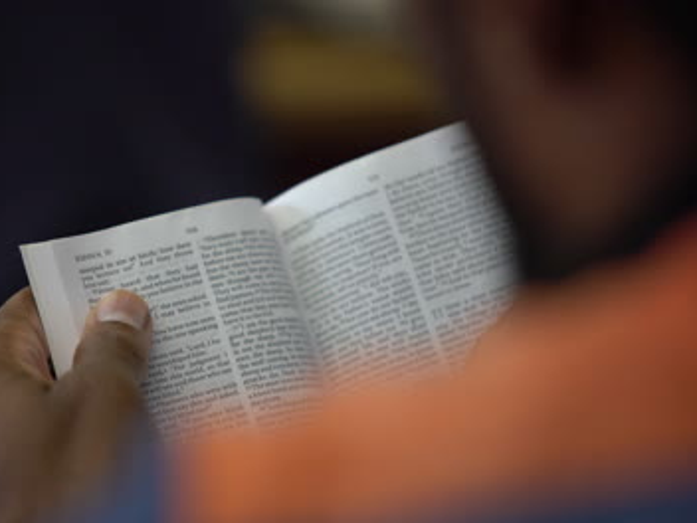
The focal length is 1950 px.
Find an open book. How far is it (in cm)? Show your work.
Pixel: (296, 284)
Opposite edges: (50, 339), (509, 236)
Size in the image = √((509 − 50)² + (339 − 236)²) = 470 px
Real size ≈ 18.0 cm
Distance from the camera = focal length × real size ÷ size in the image = 1950 × 18.0 ÷ 470 = 74.7 cm
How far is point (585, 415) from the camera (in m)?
0.51
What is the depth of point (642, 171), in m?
0.54
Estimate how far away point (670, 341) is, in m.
0.51
